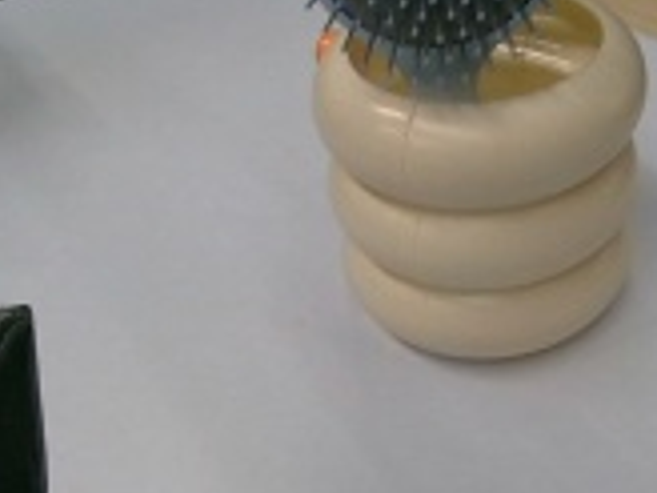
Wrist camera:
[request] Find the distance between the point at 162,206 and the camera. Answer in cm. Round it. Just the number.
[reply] 40
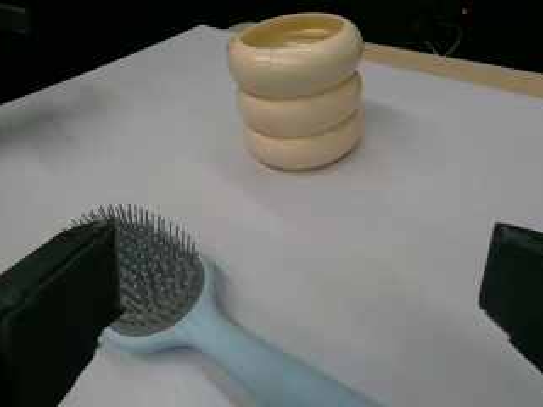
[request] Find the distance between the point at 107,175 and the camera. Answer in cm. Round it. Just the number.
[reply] 35
